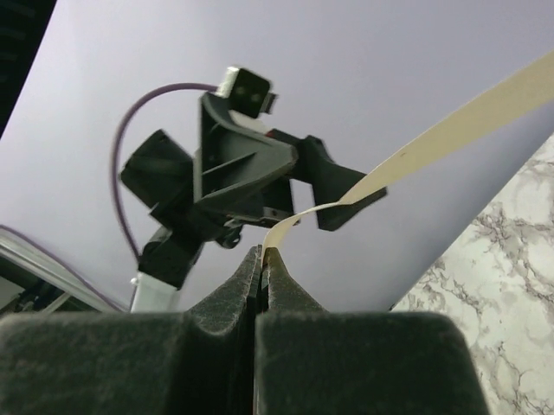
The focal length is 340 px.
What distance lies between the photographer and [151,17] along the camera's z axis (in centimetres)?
63.5

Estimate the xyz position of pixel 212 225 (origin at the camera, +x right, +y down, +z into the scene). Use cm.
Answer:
(-6.9, 1.6, 35.0)

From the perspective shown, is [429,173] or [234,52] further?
[429,173]

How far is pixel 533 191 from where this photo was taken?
1.934 ft

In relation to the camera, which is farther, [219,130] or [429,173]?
[429,173]

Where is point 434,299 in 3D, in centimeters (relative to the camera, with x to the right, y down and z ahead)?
(30.1, 17.5, 65.7)

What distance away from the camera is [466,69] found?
2.122 feet

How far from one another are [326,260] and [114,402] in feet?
2.522

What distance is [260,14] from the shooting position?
0.629 meters

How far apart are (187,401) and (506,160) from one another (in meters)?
0.818

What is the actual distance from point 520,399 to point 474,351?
0.314 ft

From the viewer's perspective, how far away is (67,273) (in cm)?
80.0

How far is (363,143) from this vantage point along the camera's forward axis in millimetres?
697

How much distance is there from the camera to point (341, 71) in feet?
2.158

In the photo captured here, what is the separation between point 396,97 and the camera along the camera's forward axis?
66.7 centimetres

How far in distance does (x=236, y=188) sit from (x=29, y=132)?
71.6 cm

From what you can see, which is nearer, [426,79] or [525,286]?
[525,286]
